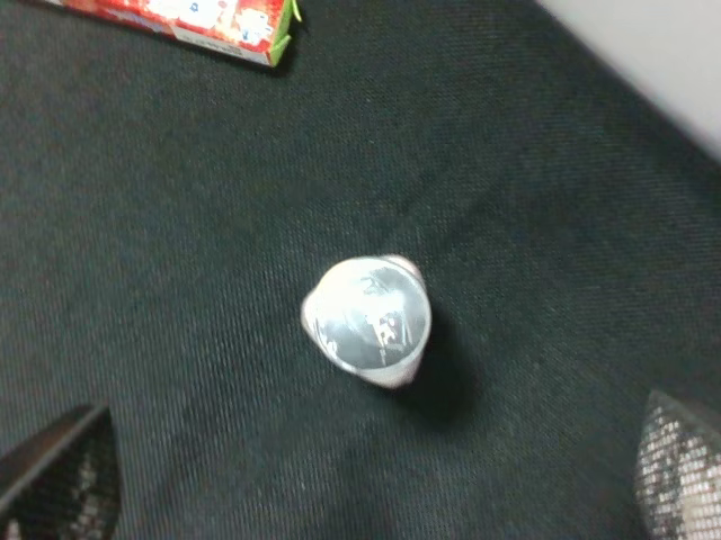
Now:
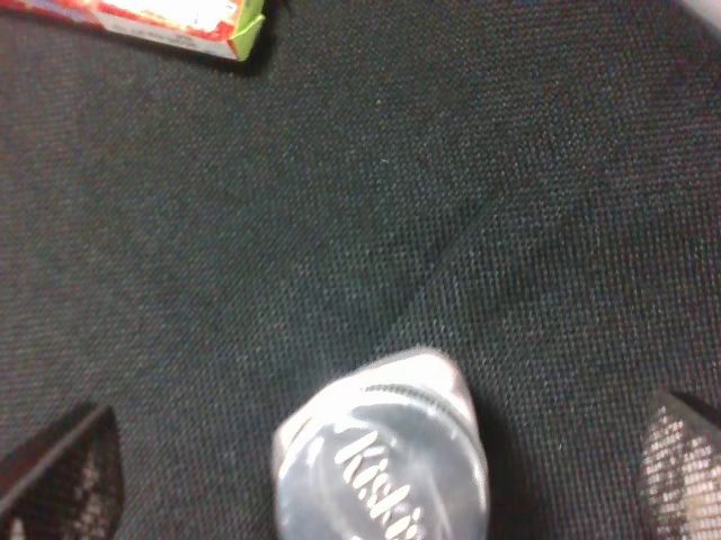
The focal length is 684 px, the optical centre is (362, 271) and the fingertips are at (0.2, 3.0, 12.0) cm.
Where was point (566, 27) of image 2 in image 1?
[498, 56]
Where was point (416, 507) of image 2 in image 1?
[391, 318]
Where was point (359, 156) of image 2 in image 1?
[354, 138]
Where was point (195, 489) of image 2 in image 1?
[235, 361]
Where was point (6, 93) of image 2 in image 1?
[99, 78]
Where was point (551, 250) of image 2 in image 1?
[482, 207]
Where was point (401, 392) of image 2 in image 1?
[389, 263]
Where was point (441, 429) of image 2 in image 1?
[406, 279]
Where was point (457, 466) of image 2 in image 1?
[414, 298]
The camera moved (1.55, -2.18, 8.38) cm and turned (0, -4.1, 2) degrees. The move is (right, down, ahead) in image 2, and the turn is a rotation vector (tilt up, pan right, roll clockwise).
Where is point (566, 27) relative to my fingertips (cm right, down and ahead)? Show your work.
In image 1: (498, 56)
Lens distortion: small
Without the rotation = (498, 56) rotated by (0, 4.1, -2) degrees = (542, 47)
Parallax in x = 542 − 566 = -24 px
Pixels from centre = 542 − 362 = 180 px
Depth = (focal length × move right − pixels from centre × move ahead) ÷ parallax = (684 × 1.55 − 180 × 8.38) ÷ (-24) = (1060.2 − 1508.4) ÷ (-24) = -448.2 ÷ (-24) = 18.7 cm
Right of the camera ≈ 5.5 cm
Down from the camera ≈ -6.6 cm
From the fingertips = (right, down, depth) − fingertips = (5.5, -6.6, 18.7) − (0.2, 3.0, 12.0) = (5.3, -9.6, 6.7) cm
Would the fingertips close on that exact spot? no
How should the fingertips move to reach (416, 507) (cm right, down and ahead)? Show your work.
In image 1: (391, 318)
Lens distortion: small
Without the rotation = (391, 318) rotated by (0, 4.1, -2) degrees = (442, 316)
Parallax in y = 316 − 507 = -191 px
Pixels from centre = 316 − 271 = 45 px
Depth = (focal length × move down − pixels from centre × move ahead) ÷ parallax = (684 × (-2.18) − 45 × 8.38) ÷ (-191) = (-1491.12 − 377.1) ÷ (-191) = -1868.22 ÷ (-191) = 9.8 cm
Right of the camera = (x − centre x) × depth ÷ focal length = (416 − 362) × 9.8 ÷ 684 = 0.8 cm
Down from the camera = (y − centre y) × depth ÷ focal length = (507 − 271) × 9.8 ÷ 684 = 3.4 cm
From the fingertips = (right, down, depth) − fingertips = (0.8, 3.4, 9.8) − (0.2, 3.0, 12.0) = (0.6, 0.4, -2.2) cm
Would the fingertips close on that exact spot? yes
